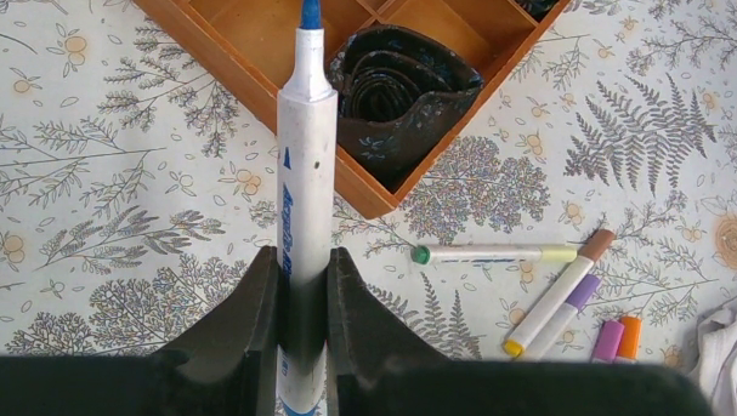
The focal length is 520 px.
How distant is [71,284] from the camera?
293 millimetres

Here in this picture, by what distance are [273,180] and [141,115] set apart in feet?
0.31

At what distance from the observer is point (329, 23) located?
14.23 inches

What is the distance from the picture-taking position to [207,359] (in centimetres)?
7.1

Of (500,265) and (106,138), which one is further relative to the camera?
(500,265)

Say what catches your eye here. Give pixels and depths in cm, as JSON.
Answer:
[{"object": "blue-tipped pen", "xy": [306, 154], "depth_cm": 10.7}]

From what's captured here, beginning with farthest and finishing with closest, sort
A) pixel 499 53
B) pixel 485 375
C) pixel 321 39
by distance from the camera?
pixel 499 53 → pixel 321 39 → pixel 485 375

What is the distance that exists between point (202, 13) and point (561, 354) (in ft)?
1.11

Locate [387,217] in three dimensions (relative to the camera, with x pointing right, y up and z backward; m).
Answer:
(0.012, -0.006, -0.364)

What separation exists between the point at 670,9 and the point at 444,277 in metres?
0.33

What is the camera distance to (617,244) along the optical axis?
421 mm

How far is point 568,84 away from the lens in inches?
16.99

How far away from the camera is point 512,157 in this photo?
40.3cm

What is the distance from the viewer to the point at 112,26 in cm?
32.2

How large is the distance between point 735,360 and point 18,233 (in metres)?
0.50

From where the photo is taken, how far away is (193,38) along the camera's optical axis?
1.018 feet

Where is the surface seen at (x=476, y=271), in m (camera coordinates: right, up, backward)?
(0.075, -0.044, -0.379)

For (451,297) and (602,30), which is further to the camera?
(602,30)
